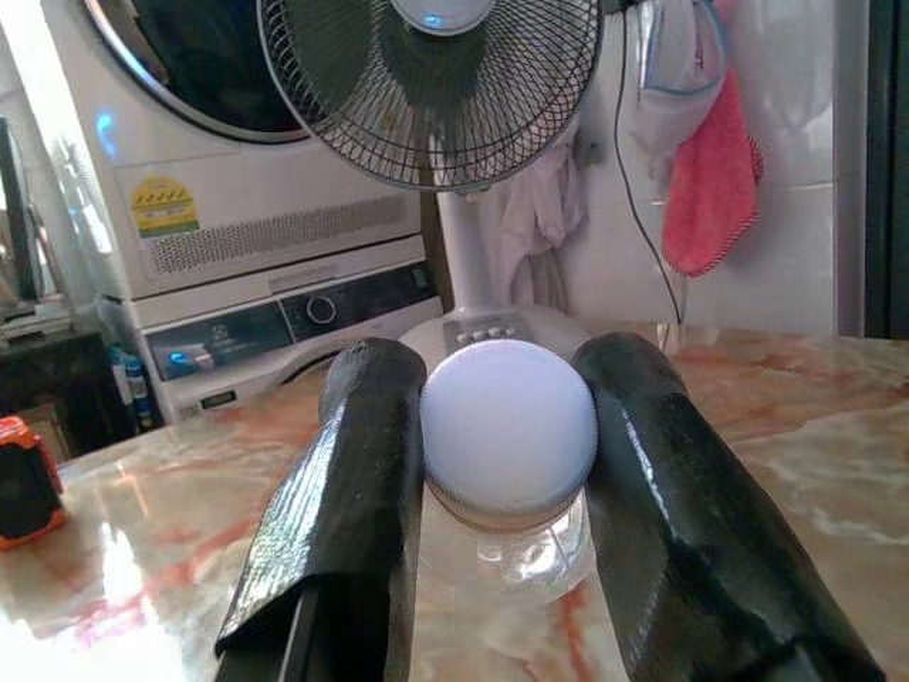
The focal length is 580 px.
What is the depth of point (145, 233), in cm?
83.2
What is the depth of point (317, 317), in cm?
98.8
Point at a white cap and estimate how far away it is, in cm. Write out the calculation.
Pixel: (506, 408)
Endpoints: (500, 340), (518, 526)
Size in pixels = √((518 - 500)² + (526 - 340)²) = 187 px
True size ≈ 2.9 cm
Distance = focal length × true size / size in pixels = 580 × 2.9 / 187 = 9.0 cm
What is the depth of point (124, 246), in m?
0.82
